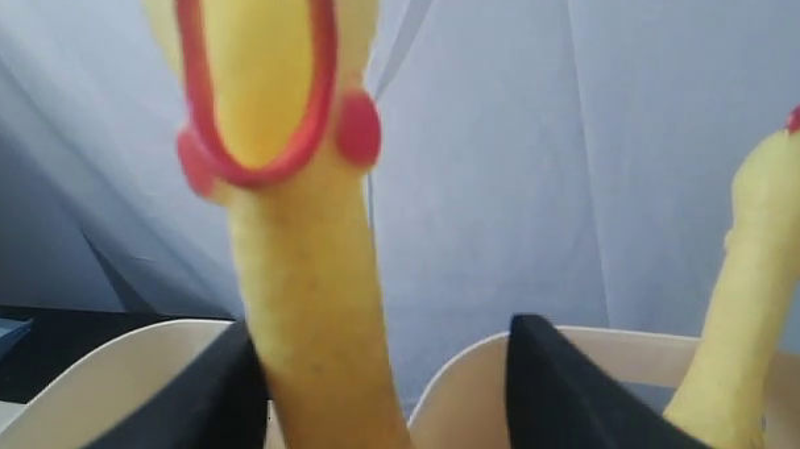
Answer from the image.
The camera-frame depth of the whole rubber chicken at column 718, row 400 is 0.23 m.
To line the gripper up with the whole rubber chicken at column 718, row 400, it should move 0.12 m right and 0.07 m down.
